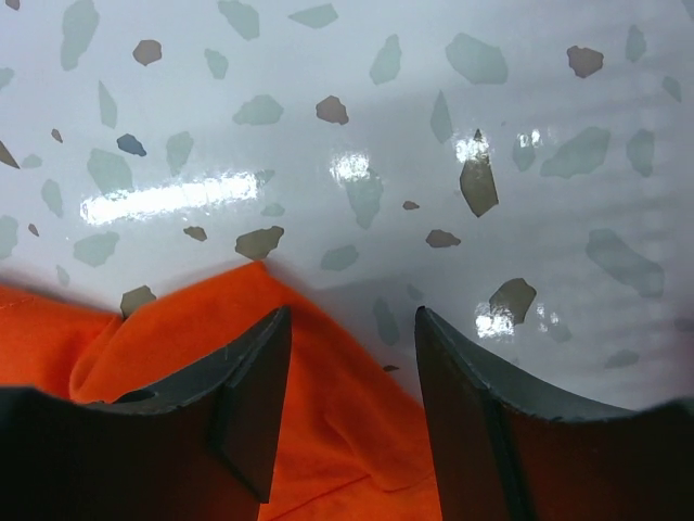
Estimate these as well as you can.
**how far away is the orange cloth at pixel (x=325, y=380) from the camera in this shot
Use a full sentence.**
The depth of the orange cloth at pixel (x=325, y=380) is 158 mm.

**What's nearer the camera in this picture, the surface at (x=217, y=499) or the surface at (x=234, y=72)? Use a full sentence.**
Of the surface at (x=217, y=499) and the surface at (x=234, y=72), the one in front from the camera's view is the surface at (x=217, y=499).

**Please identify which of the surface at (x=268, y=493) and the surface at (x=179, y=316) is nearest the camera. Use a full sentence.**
In this photo, of the surface at (x=268, y=493) and the surface at (x=179, y=316), the one closer to the camera is the surface at (x=268, y=493).

